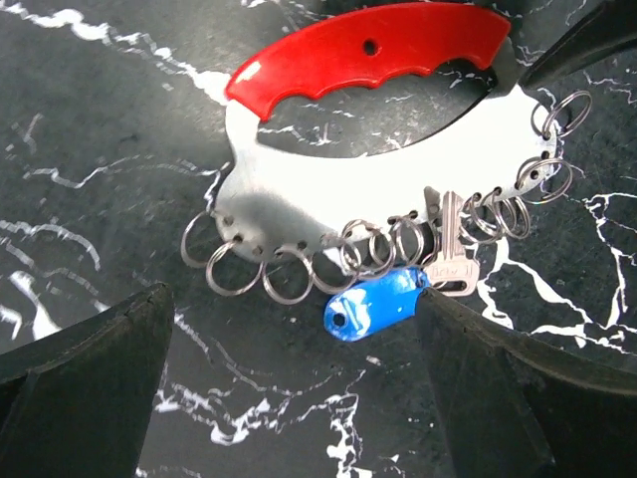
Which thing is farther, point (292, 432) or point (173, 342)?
point (292, 432)

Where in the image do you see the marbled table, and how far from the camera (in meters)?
[35,149], 0.158 meters

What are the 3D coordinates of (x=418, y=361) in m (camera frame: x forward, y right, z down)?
(0.208, 0.048, 0.059)

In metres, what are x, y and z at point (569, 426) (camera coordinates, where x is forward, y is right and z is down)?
(0.066, 0.038, 0.028)

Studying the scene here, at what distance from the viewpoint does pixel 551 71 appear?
0.488 feet

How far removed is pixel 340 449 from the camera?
0.688 feet

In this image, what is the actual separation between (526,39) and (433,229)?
89mm

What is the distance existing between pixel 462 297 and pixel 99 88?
0.178 m

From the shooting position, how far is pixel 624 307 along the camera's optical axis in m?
0.224

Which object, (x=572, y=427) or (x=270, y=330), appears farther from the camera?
(x=270, y=330)

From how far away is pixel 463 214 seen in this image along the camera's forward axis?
0.196 meters

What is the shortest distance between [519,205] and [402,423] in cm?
11.8

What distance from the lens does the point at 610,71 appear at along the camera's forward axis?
0.641 ft

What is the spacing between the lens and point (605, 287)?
0.718 ft

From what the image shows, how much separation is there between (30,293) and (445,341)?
159 millimetres

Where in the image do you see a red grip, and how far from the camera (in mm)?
(363,50), 169 mm

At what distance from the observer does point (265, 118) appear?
0.170m

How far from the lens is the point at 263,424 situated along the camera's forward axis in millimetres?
199

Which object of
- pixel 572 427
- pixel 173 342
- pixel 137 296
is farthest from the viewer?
pixel 173 342
